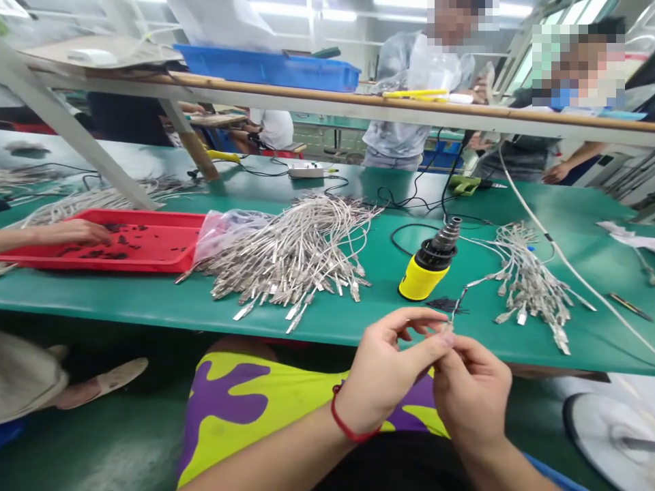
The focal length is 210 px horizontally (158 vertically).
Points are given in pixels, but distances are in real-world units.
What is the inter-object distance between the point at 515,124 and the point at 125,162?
163.5 centimetres

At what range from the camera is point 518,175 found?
109.8cm

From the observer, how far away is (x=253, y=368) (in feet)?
1.636

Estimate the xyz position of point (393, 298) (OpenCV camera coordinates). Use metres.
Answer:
(0.157, 0.165, 0.485)

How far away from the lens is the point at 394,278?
1.787ft

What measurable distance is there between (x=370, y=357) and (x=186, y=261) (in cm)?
54.2

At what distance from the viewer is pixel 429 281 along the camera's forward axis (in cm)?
39.7

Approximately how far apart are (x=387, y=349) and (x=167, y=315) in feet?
1.744

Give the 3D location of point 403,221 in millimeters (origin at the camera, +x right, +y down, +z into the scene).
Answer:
(285, -119, 756)

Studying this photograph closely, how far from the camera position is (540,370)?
818mm

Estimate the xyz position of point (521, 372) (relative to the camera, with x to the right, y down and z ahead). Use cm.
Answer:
(93.4, 82.1, 87.2)

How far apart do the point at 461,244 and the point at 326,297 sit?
0.501m

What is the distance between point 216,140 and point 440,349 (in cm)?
305.0

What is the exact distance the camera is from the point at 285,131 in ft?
6.353

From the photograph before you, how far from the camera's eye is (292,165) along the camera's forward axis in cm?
104.4

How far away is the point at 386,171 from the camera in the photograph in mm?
1124

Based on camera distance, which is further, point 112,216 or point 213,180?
point 213,180

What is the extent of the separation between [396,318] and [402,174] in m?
1.146

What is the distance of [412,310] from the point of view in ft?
0.724
